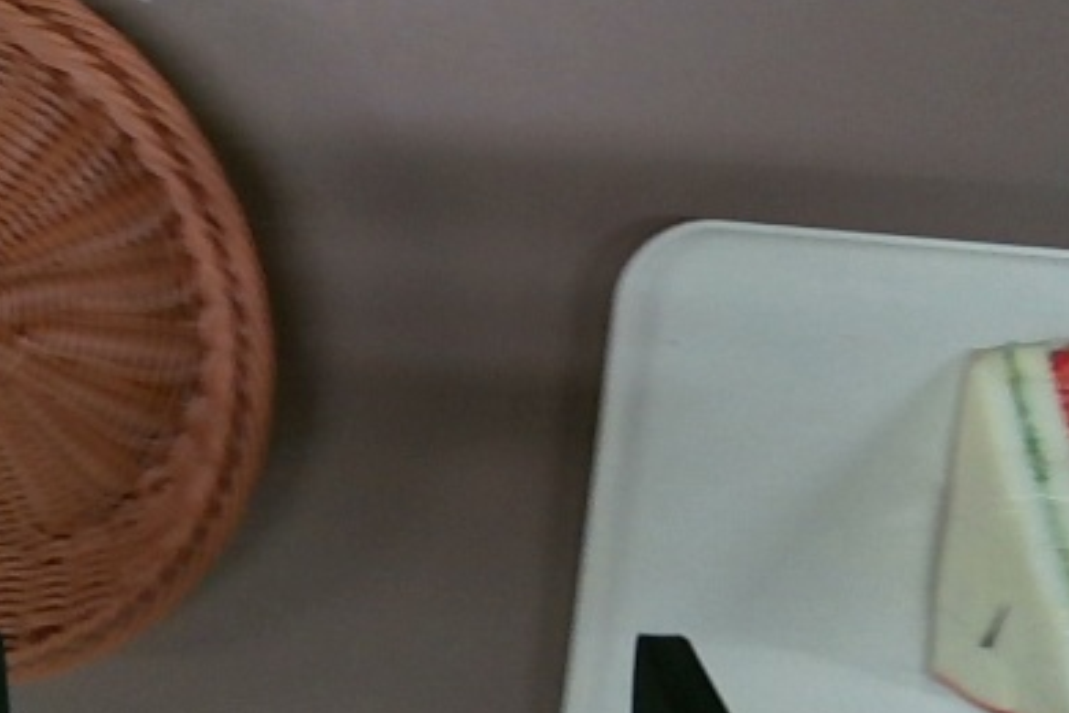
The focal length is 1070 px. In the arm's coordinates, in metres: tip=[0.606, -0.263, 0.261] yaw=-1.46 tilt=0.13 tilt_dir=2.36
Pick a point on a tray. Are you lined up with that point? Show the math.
Tray: at (779, 388)
Going straight down, the gripper lands at: (439, 276)
Error right in the image ~ 0.132 m
Error up in the image ~ -0.043 m
Image right, in the arm's axes = (cos(yaw), sin(yaw)) = (cos(-1.46), sin(-1.46)) = (0.111, -0.994)
Image up, in the arm's axes = (-sin(yaw), cos(yaw)) = (0.994, 0.111)
Move = error right * image right + error up * image up = 0.132 * (0.111, -0.994) + (-0.043) * (0.994, 0.111) = (-0.028, -0.136) m
Goal = tip + move = (0.606, -0.263) + (-0.028, -0.136) = (0.578, -0.399) m
Distance to move = sqrt((-0.028)**2 + (-0.136)**2) = 0.139 m
Lined up (within 0.02 m)? 0.139 >= 0.02, so no
